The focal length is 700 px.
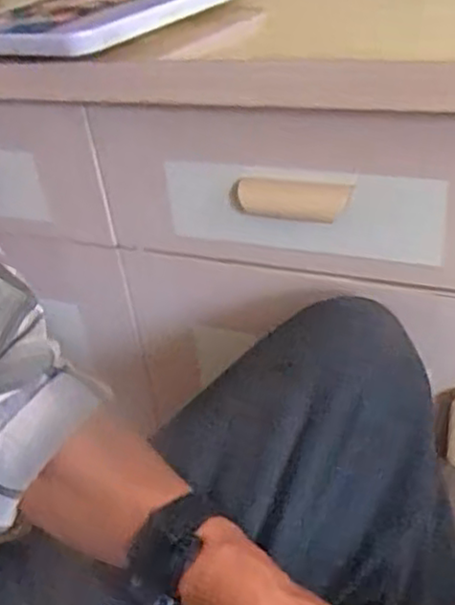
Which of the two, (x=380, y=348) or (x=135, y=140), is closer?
(x=380, y=348)

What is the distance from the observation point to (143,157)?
626mm

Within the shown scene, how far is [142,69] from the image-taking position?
565 millimetres

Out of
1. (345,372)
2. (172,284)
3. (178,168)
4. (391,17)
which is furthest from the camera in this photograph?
(391,17)

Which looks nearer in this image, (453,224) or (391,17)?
(453,224)

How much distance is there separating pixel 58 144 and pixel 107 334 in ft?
0.69

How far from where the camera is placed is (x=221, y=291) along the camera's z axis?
682 millimetres

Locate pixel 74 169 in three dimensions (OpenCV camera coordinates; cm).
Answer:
(-14.4, -12.4, 67.1)

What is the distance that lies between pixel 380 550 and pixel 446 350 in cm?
18.9

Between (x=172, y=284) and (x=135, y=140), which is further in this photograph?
(x=172, y=284)

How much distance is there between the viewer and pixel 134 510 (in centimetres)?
40.7

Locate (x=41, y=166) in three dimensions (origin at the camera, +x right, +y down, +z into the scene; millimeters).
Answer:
(-178, -130, 685)

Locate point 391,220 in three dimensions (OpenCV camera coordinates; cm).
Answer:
(13.0, -6.5, 56.4)

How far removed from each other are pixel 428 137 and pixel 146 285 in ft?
1.07

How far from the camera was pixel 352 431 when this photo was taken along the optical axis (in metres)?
0.50

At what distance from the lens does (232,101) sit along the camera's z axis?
550 millimetres

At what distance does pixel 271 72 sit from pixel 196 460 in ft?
0.94

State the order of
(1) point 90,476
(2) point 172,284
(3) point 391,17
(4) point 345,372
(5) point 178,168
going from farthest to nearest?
(3) point 391,17, (2) point 172,284, (5) point 178,168, (4) point 345,372, (1) point 90,476

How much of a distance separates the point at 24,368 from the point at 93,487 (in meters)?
0.08

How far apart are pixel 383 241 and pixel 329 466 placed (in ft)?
0.63

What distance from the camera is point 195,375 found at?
29.35 inches

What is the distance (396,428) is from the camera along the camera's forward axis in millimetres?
503

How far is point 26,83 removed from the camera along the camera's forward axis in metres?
0.63
